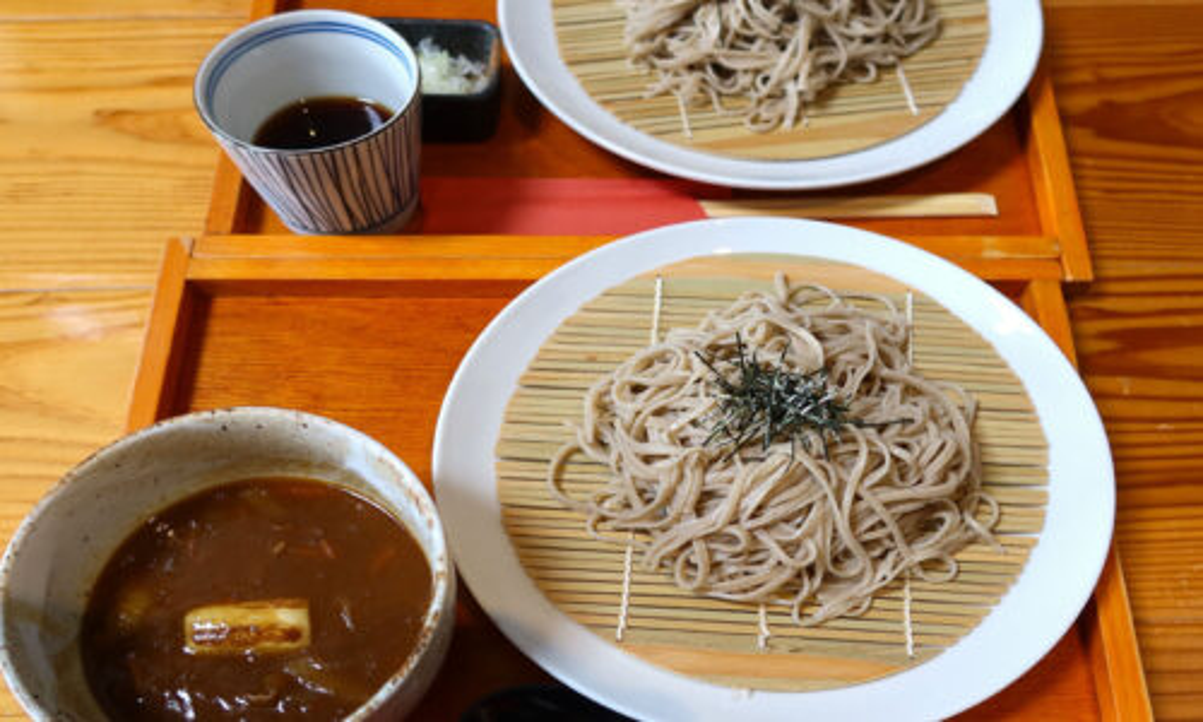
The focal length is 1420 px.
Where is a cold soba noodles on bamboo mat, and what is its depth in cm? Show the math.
Location: (783, 509)
Edge pixels: (499, 456), (1043, 494)
Size in the image = sqrt((1043 - 499)^2 + (494 - 456)^2) = 545 px
Real size: about 19.6 cm
Depth = focal length * real size / size in the image = 1420 * 19.6 / 545 = 51.1 cm
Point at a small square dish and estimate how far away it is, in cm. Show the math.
Location: (455, 46)
Edge pixels: (439, 20), (472, 138)
Size in the image = sqrt((472 - 439)^2 + (138 - 20)^2) = 123 px
Real size: about 5.2 cm
Depth = focal length * real size / size in the image = 1420 * 5.2 / 123 = 60.0 cm
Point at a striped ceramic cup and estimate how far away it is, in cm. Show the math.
Location: (318, 73)
Edge pixels: (244, 27), (403, 225)
Size in the image = sqrt((403 - 244)^2 + (225 - 27)^2) = 254 px
Real size: about 10.0 cm
Depth = focal length * real size / size in the image = 1420 * 10.0 / 254 = 55.9 cm
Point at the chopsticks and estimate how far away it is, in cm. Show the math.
Location: (857, 205)
Edge pixels: (703, 208), (997, 205)
Size in the image = sqrt((997 - 703)^2 + (208 - 205)^2) = 294 px
Real size: about 12.2 cm
Depth = focal length * real size / size in the image = 1420 * 12.2 / 294 = 58.9 cm
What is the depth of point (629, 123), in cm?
60.5
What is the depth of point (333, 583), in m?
0.45
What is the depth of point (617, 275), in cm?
55.5
